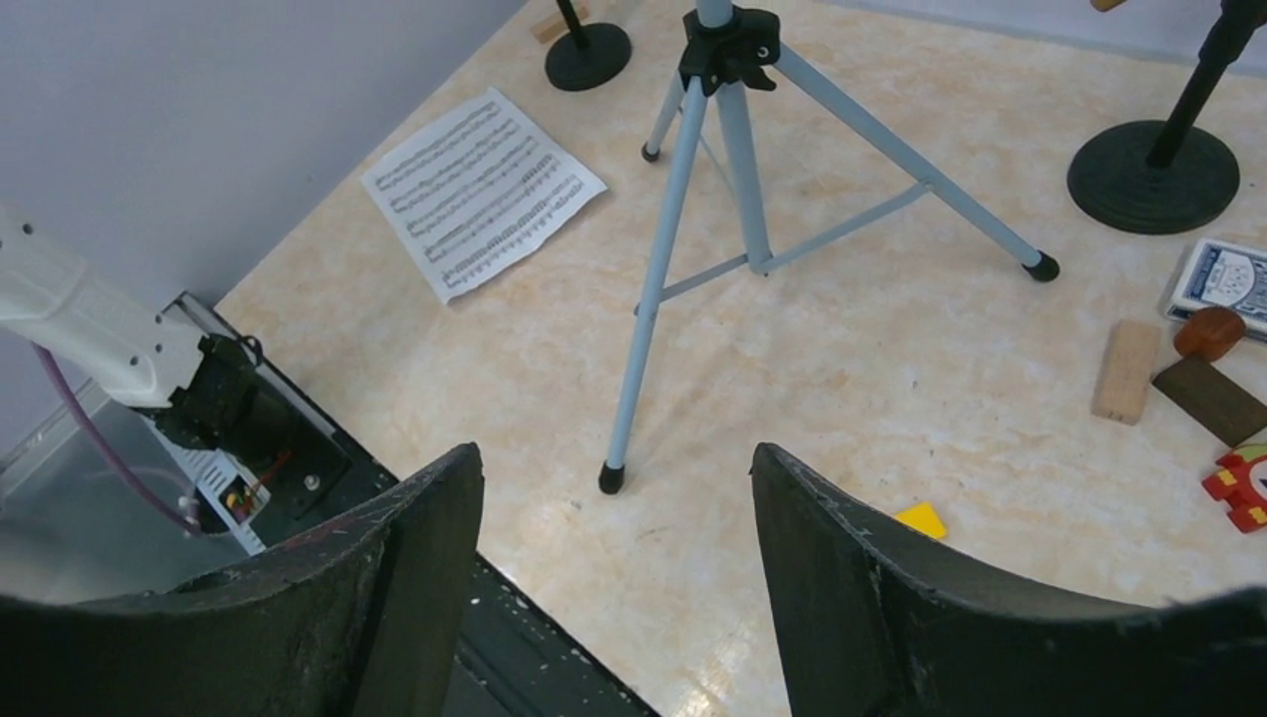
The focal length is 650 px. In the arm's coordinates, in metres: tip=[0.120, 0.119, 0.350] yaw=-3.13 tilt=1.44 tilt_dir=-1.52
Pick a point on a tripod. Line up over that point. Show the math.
Tripod: at (732, 33)
Spot straight below the gripper: (756, 658)
Offset right in the image ≈ 0.039 m, after correcting for the viewing angle (in raw pixels, the point is left of the landing spot)
Offset up in the image ≈ 0.280 m
Image right, in the arm's axes = (cos(yaw), sin(yaw)) = (cos(-3.13), sin(-3.13)) = (-1.000, -0.012)
Image up, in the arm's axes = (-sin(yaw), cos(yaw)) = (0.012, -1.000)
Move = offset right · image right + offset up · image up = 0.039 · (-1.000, -0.012) + 0.280 · (0.012, -1.000) = (-0.036, -0.280) m
Goal = tip + move = (0.120, 0.119) + (-0.036, -0.280) = (0.084, -0.161) m
Distance to move = √((-0.036)² + (-0.280)²) = 0.282 m
Lined up to begin with (within 0.02 m)? 0.282 ≥ 0.02, so no
